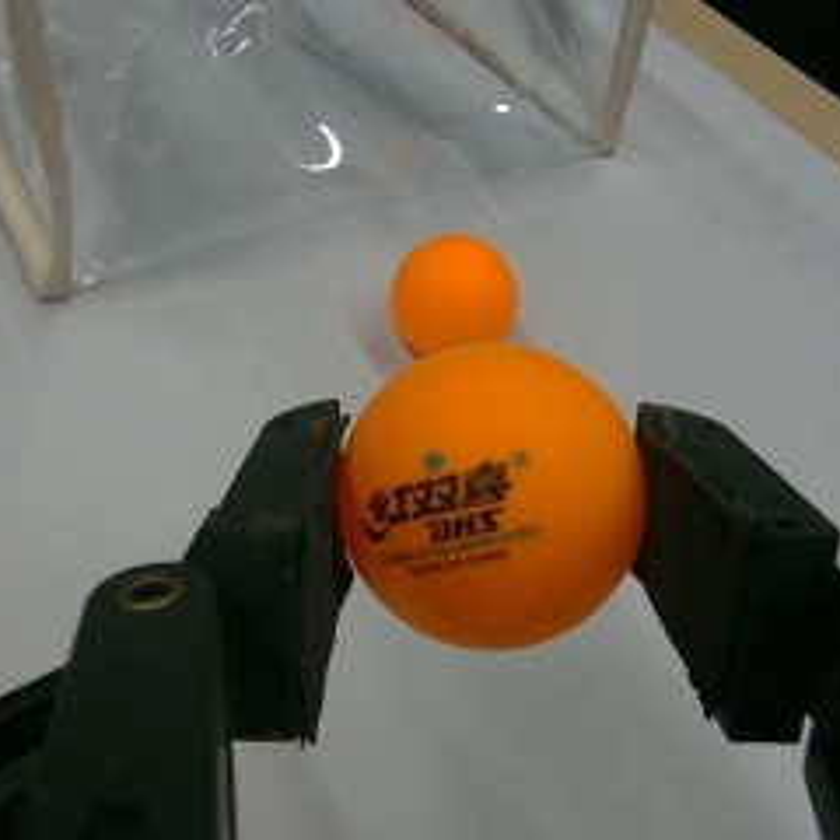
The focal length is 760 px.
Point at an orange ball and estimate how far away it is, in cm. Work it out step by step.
Location: (491, 467)
Opposite edges: (384, 389), (599, 604)
Apparent size = √((599 - 384)² + (604 - 389)²) = 304 px
Actual size ≈ 3.1 cm
Distance from the camera = focal length × actual size / apparent size = 760 × 3.1 / 304 = 7.8 cm
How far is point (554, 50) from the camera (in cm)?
38.3
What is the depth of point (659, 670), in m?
0.20
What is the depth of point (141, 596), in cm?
6.1
